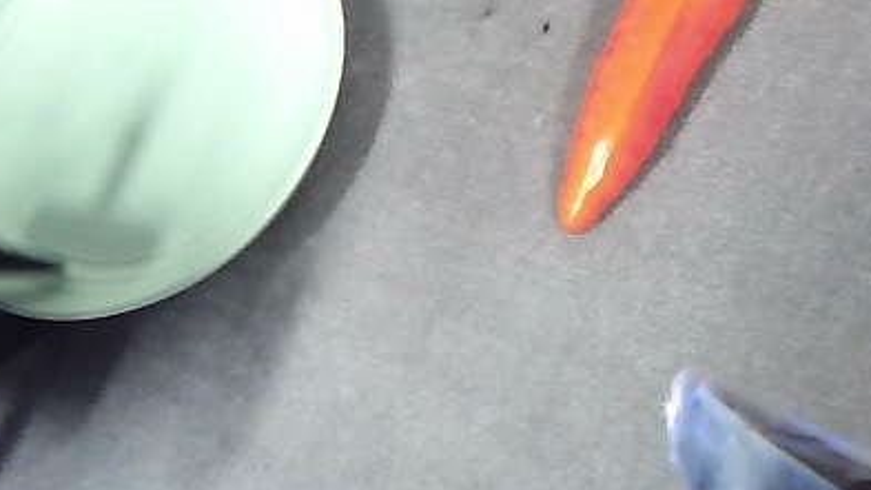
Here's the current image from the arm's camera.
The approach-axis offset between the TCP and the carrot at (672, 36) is 21 centimeters.
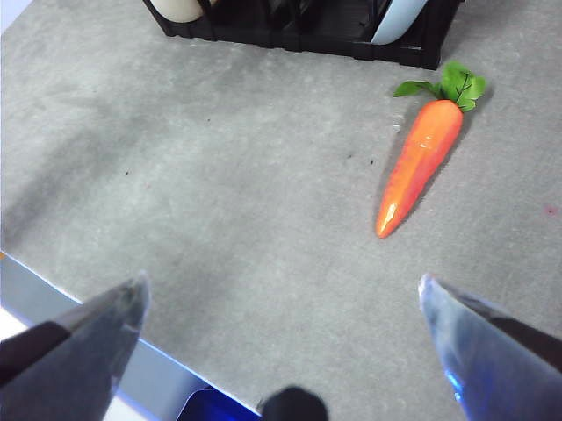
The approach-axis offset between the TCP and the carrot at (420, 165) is 23 centimeters.
